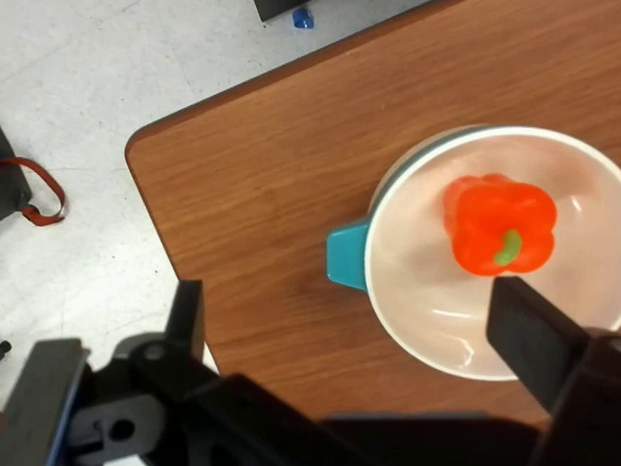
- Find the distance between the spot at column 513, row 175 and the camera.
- about 11.8in
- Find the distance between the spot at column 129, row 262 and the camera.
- about 45.5in
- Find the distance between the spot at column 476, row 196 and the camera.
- about 10.9in
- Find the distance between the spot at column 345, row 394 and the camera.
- about 14.4in
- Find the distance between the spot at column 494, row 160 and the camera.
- about 12.0in
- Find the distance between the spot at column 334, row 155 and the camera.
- about 12.7in
